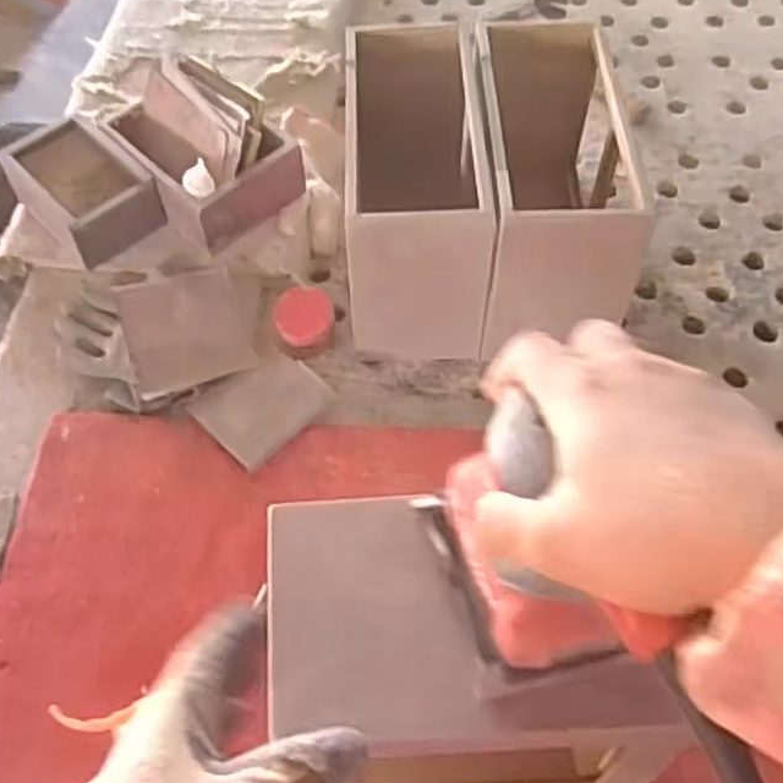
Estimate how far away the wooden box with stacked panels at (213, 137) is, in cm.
91.1
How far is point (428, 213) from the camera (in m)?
0.792
